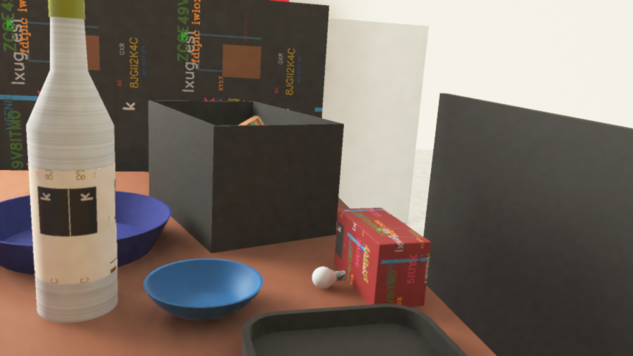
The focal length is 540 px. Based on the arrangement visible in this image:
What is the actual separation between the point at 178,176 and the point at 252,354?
42.3cm

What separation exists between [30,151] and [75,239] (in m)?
0.089

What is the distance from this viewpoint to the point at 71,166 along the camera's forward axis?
487 millimetres

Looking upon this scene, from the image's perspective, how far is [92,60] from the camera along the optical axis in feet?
3.551

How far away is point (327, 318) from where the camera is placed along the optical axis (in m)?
0.532

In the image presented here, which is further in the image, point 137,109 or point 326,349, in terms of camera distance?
point 137,109

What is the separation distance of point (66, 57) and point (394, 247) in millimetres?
369

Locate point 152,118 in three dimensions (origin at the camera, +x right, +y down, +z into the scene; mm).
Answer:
(-277, -101, 909)

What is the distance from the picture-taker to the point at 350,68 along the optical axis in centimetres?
281.2

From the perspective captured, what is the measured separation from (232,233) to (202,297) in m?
0.156

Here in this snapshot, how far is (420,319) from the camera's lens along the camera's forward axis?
53.3 cm

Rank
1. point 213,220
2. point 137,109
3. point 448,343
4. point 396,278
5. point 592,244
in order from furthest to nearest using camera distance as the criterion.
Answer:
point 137,109, point 592,244, point 213,220, point 396,278, point 448,343

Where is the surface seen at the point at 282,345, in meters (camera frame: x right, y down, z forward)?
(-0.032, 0.155, 0.497)

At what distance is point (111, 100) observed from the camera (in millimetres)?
1108

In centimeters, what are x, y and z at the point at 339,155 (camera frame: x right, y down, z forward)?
(3.4, -3.4, 79.0)

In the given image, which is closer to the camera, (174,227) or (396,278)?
(396,278)

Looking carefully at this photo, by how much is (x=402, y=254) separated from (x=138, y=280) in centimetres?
30.3

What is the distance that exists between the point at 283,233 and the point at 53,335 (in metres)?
0.343

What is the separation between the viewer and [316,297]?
1.988 feet

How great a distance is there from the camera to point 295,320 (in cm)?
52.3

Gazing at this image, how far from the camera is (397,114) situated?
293.1cm

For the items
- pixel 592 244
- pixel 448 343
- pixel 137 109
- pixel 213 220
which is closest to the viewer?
pixel 448 343
